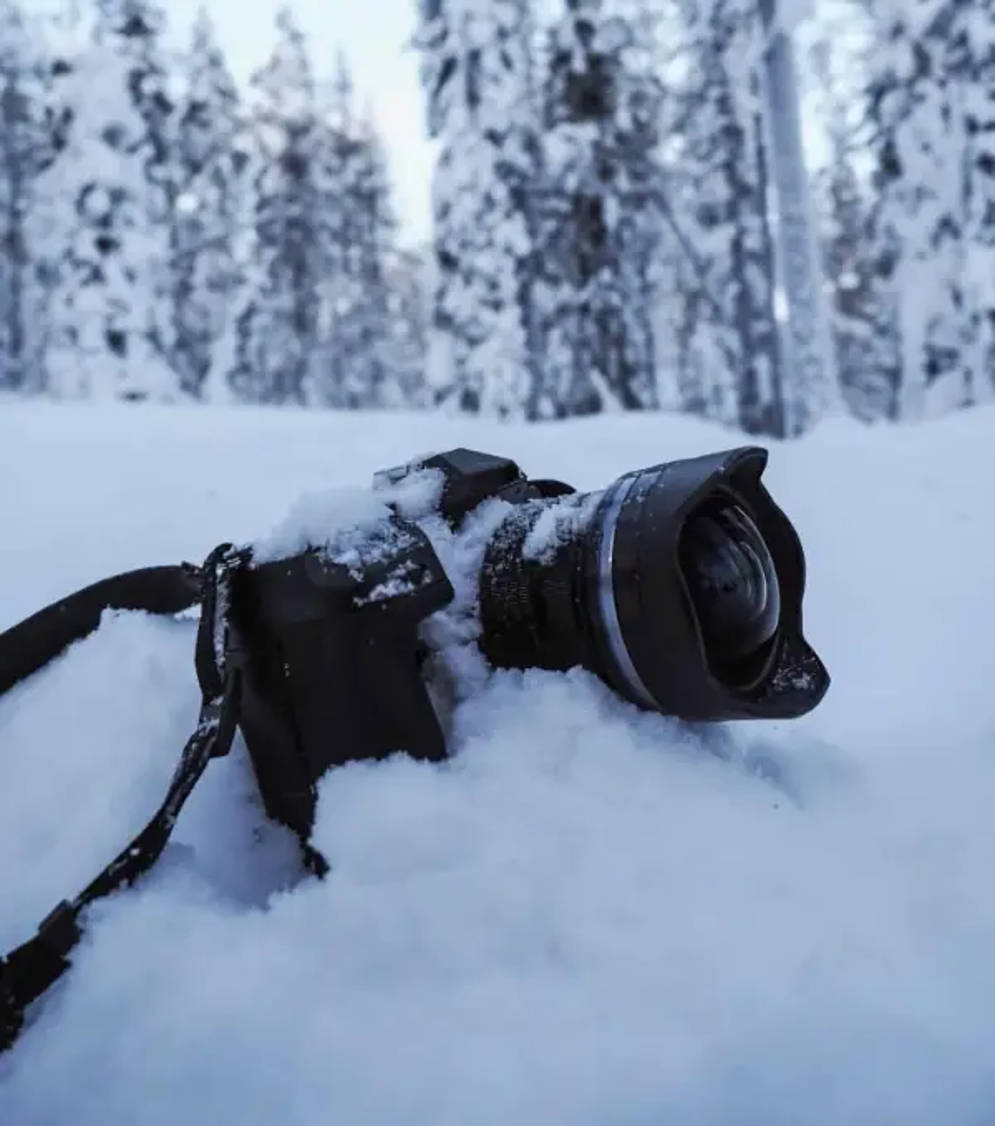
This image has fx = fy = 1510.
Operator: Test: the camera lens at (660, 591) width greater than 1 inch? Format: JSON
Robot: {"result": true}
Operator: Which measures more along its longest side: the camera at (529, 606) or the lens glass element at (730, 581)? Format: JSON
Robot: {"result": "camera"}
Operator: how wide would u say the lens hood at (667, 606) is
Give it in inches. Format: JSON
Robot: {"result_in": 2.9}
